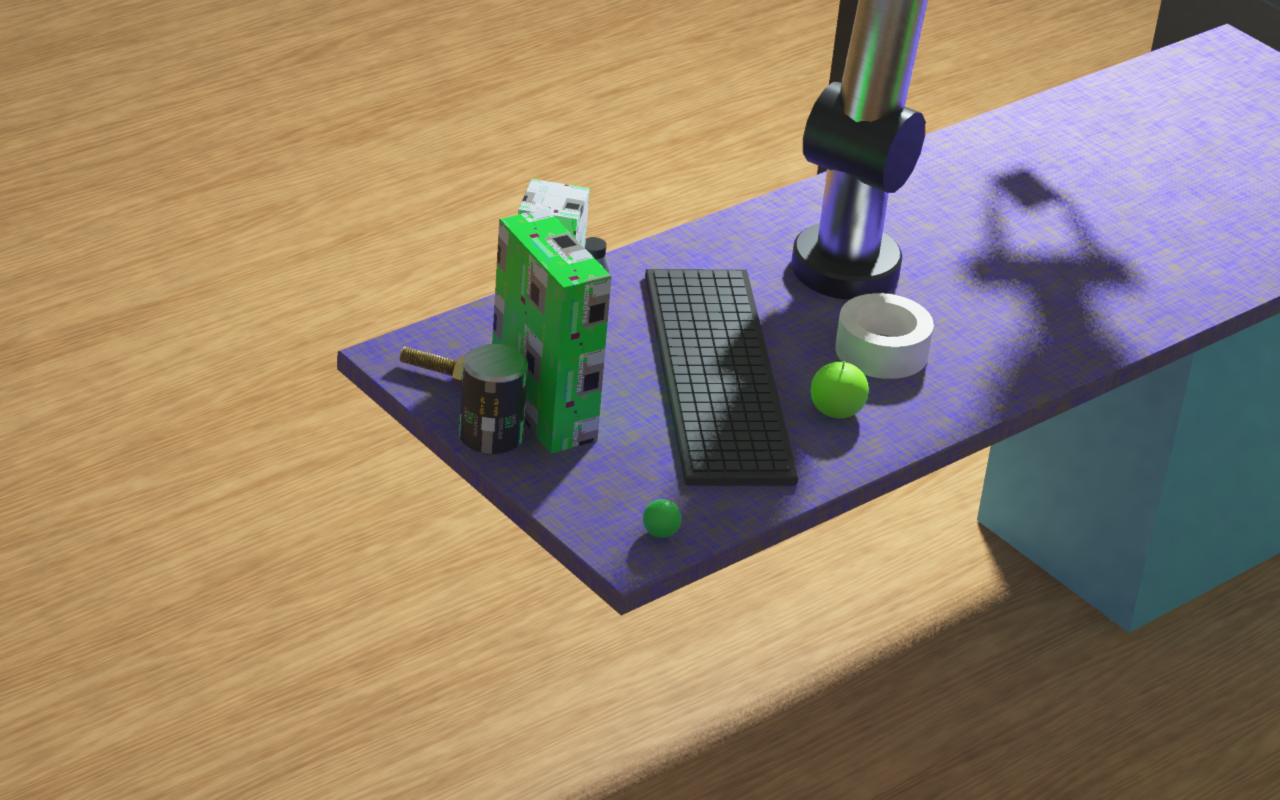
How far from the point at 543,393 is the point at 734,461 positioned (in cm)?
23.3

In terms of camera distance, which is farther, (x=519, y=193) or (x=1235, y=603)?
(x=519, y=193)

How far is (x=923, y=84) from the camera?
18.176ft

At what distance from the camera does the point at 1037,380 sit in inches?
135.39

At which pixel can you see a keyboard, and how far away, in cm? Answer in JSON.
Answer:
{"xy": [719, 379], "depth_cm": 335.8}

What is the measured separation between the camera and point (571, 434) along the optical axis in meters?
3.239

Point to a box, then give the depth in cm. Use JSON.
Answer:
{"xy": [553, 325], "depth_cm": 315.2}

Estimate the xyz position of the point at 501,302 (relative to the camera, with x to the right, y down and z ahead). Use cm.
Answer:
(-16.1, -11.3, 326.2)

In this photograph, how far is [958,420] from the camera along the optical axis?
3.357 metres

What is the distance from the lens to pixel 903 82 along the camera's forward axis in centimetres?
342.5

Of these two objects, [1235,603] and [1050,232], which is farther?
[1235,603]

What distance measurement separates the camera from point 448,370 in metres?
3.331

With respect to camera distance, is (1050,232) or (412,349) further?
(1050,232)

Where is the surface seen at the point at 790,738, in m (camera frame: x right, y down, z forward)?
(0.212, 0.477, 3.961)

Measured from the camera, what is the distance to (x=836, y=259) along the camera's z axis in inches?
139.86

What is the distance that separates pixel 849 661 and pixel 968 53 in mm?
1924

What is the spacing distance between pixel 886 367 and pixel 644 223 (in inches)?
66.24

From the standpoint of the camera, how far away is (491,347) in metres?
3.212

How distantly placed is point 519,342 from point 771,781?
932mm
